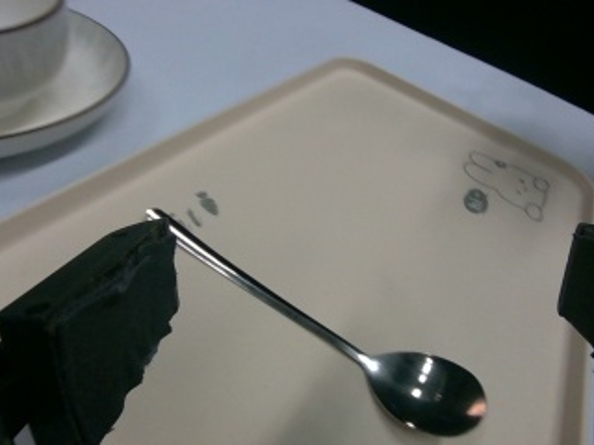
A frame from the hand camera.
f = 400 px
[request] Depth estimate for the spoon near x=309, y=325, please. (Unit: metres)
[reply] 0.193 m.
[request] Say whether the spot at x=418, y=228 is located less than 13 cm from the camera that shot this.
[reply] Nope.
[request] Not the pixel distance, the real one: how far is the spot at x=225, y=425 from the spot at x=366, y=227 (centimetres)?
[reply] 14.0 cm.
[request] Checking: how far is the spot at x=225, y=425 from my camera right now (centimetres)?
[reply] 15.6 cm.
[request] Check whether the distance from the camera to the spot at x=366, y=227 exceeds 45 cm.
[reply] Nope.
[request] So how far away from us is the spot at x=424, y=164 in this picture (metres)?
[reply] 0.313 m.
